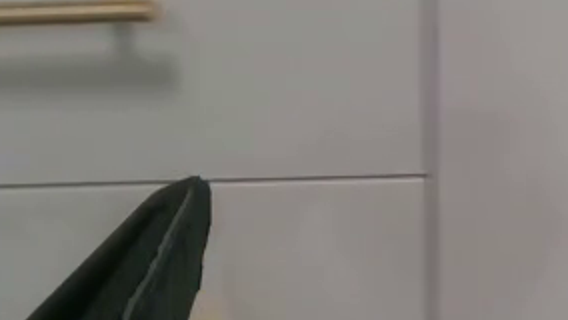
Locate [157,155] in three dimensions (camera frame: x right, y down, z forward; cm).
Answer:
(-6.8, -0.2, 38.4)

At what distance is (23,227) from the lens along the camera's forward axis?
422 mm

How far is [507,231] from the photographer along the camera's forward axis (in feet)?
1.260

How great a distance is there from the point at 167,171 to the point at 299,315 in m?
0.134

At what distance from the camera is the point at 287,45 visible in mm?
338

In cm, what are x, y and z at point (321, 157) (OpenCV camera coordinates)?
(2.2, -0.1, 37.1)

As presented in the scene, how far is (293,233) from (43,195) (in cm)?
14.3

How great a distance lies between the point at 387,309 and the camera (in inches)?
16.95

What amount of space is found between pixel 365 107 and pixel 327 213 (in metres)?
0.075

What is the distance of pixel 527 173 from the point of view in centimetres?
36.0

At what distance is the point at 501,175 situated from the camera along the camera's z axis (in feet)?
1.192

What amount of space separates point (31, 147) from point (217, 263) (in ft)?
0.401

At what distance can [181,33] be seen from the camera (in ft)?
1.124

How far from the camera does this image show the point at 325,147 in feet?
1.206

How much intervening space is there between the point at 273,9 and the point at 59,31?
106mm

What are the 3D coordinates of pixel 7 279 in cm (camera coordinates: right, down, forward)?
(-17.0, 7.6, 44.7)

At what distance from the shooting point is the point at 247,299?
43.8cm

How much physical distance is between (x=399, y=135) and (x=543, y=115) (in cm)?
7.9
